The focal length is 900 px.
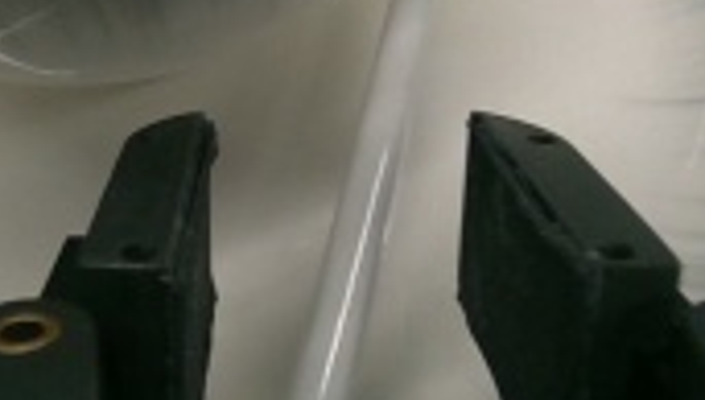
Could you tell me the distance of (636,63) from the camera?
0.153 meters

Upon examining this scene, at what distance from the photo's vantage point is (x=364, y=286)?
4.15 inches

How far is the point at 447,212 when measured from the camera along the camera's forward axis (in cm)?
14.4

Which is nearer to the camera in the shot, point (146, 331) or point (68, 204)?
point (146, 331)

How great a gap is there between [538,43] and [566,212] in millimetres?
85

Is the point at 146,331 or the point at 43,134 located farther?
the point at 43,134

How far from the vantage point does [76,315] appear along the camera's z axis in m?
0.068

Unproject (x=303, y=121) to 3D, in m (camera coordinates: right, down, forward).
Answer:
(-0.009, -0.013, 0.149)

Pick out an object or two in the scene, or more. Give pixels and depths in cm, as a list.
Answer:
- white chopstick [364,241]: 10.3 cm
- grey-streaked plate [649,55]: 15.3 cm

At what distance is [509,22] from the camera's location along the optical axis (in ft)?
0.522

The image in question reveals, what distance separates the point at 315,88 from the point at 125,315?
0.283ft

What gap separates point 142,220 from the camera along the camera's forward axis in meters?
0.077

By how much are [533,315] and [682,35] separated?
0.290 ft

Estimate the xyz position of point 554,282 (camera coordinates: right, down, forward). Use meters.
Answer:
(0.016, 0.007, 0.077)

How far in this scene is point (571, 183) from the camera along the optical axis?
0.084 metres

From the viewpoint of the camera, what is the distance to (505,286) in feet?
0.288

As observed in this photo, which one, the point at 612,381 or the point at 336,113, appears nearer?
the point at 612,381

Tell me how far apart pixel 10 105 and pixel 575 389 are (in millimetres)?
111
